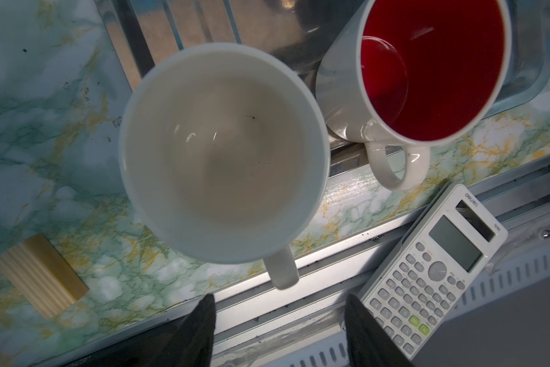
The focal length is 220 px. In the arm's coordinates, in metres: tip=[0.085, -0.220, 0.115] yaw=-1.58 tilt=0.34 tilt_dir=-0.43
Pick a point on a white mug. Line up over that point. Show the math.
White mug: pixel (224, 152)
Going straight down, the gripper lands at: (269, 274)
Gap right in the image ~ -0.029 m
Gap up in the image ~ 0.060 m
Image right, in the arm's axes = (cos(yaw), sin(yaw)) = (cos(-1.58), sin(-1.58)) = (-0.009, -1.000)
Image up, in the arm's axes = (-sin(yaw), cos(yaw)) = (1.000, -0.009)
Move = gap right * image right + gap up * image up = -0.029 * (-0.009, -1.000) + 0.060 * (1.000, -0.009) = (0.060, 0.028) m
New position = tip + move = (0.085, -0.220) + (0.060, 0.028) = (0.145, -0.192) m
Distance to move = sqrt(0.060**2 + 0.028**2) = 0.066 m
Lined up to begin with (within 0.02 m)? 0.066 >= 0.02, so no
